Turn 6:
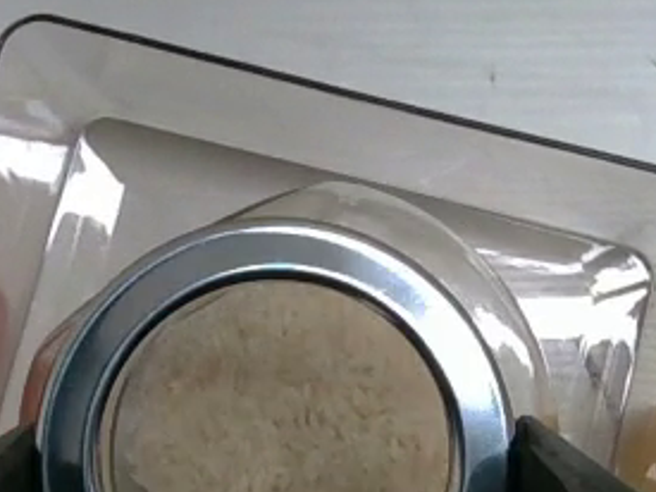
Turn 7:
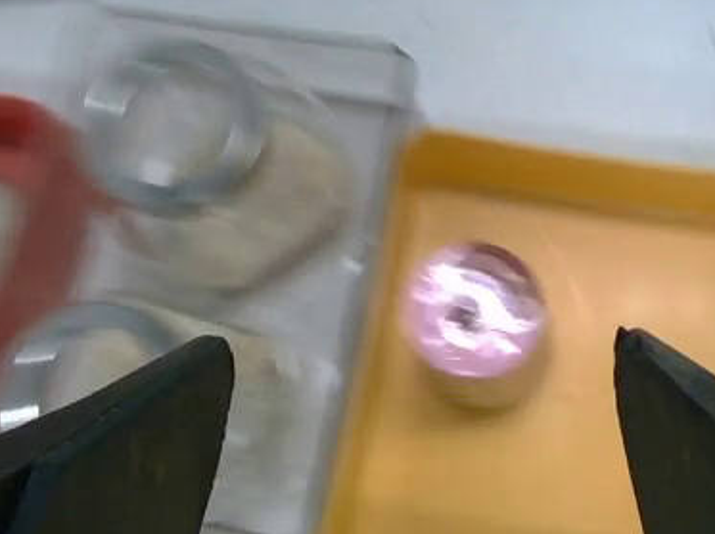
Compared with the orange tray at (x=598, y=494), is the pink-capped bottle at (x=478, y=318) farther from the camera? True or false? False
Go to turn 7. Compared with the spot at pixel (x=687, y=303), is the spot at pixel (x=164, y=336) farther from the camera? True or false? False
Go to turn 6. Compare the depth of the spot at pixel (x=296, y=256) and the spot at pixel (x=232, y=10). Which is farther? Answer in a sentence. Of the spot at pixel (x=296, y=256) and the spot at pixel (x=232, y=10), the camera is farther from the spot at pixel (x=232, y=10).
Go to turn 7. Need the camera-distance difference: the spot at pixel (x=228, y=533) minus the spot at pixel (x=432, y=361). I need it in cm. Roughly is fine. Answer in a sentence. The camera's distance to the spot at pixel (x=228, y=533) is greater than its distance to the spot at pixel (x=432, y=361) by 11 cm.
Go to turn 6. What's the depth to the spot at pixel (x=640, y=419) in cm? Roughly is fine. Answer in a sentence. The spot at pixel (x=640, y=419) is at a depth of 23 cm.
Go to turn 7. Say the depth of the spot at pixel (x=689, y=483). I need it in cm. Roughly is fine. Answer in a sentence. Along the camera's viewing axis, the spot at pixel (x=689, y=483) is 10 cm out.
